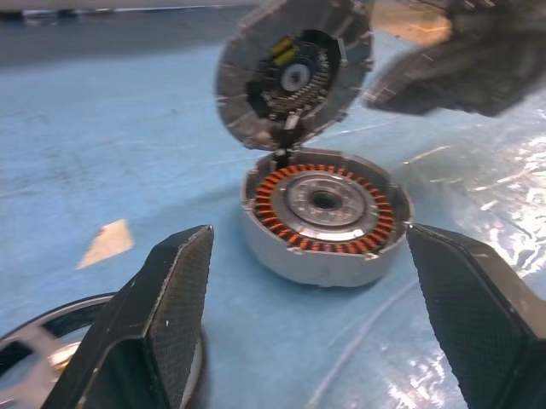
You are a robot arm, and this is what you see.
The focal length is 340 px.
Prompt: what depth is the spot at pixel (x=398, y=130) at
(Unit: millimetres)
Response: 327

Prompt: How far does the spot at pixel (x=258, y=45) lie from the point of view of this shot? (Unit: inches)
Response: 6.1

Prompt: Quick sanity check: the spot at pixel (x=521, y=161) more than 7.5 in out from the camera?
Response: Yep

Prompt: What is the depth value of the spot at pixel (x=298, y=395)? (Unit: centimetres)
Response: 13.6

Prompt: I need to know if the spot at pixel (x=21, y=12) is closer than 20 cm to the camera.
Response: Nope

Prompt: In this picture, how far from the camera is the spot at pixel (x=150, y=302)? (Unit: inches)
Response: 2.5

